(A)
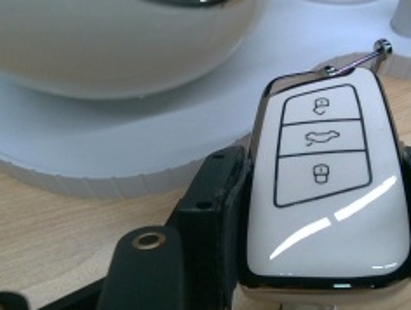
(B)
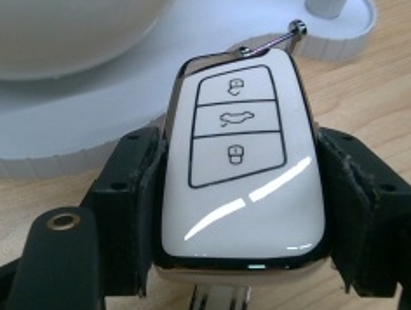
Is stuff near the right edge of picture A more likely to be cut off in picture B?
No.

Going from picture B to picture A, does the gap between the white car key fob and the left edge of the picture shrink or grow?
Grow.

